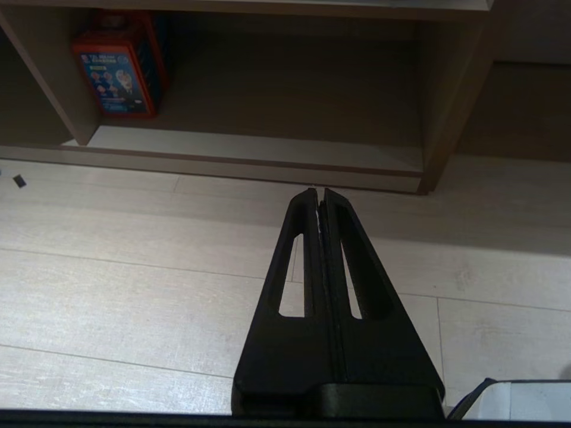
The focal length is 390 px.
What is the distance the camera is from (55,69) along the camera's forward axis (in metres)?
0.78

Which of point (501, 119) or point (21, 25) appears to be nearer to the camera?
point (21, 25)

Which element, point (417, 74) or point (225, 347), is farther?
point (417, 74)

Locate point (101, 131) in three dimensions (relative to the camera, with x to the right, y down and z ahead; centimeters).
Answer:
(-44.6, -20.0, 93.6)

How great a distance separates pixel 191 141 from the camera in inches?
35.75

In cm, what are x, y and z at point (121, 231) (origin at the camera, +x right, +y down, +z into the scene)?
(-36.6, 3.9, 85.9)

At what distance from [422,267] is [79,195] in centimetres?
79.6

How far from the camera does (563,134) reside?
97.2 centimetres

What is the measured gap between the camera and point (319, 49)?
107.9cm

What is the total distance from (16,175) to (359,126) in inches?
33.67

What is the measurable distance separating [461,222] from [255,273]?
46.2 centimetres

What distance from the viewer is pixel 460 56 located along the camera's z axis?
659mm

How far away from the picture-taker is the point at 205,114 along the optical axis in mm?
953

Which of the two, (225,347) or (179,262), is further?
(179,262)

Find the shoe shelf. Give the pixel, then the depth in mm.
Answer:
[254, 148], 889 mm

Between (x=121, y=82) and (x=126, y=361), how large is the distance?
1.964ft

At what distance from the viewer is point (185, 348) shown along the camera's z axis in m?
0.71

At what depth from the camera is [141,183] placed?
0.93 metres
